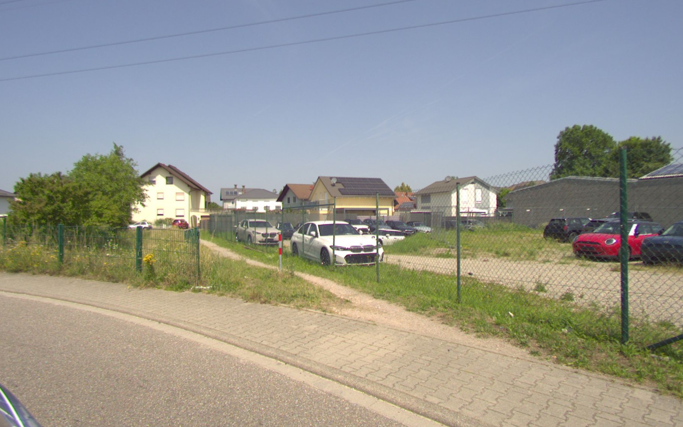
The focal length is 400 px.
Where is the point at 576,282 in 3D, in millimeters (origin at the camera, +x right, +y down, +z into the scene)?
(5755, 1638, 10107)

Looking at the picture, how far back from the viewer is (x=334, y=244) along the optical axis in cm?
1170

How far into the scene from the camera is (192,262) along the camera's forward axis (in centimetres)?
763

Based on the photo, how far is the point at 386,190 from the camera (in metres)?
56.0

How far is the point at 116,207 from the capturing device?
32.6 m

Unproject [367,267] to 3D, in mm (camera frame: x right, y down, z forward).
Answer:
(747, 1518, 11606)

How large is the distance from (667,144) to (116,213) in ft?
278

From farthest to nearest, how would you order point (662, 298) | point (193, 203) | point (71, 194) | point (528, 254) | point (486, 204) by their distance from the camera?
1. point (193, 203)
2. point (486, 204)
3. point (71, 194)
4. point (528, 254)
5. point (662, 298)

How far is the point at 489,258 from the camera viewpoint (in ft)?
53.1

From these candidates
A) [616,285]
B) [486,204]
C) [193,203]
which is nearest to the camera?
[616,285]

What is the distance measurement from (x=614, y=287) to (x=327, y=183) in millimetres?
46572

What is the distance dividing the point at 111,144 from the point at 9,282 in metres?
49.9

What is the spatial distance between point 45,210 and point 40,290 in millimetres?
12152

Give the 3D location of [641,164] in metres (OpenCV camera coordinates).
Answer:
(50.62, -8.10, 69.42)

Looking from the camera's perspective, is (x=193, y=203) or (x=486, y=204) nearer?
(x=486, y=204)

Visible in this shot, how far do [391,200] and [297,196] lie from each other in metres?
26.4

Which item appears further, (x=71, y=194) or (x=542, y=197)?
(x=542, y=197)

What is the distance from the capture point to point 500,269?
1276 cm

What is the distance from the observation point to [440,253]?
1851cm

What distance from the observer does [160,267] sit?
7.85 meters

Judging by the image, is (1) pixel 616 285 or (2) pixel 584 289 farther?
(1) pixel 616 285

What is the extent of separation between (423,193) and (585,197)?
1168 inches

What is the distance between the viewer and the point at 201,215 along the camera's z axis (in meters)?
68.9
